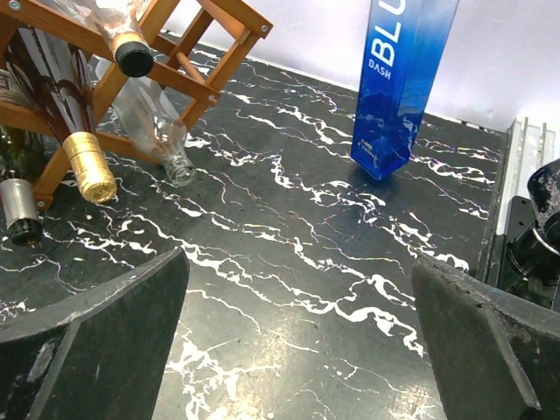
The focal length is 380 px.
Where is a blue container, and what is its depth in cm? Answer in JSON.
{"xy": [409, 24], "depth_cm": 34.5}
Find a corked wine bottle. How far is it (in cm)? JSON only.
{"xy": [48, 65], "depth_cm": 36.5}
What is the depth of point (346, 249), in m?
0.446
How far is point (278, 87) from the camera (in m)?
0.641
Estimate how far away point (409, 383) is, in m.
0.356
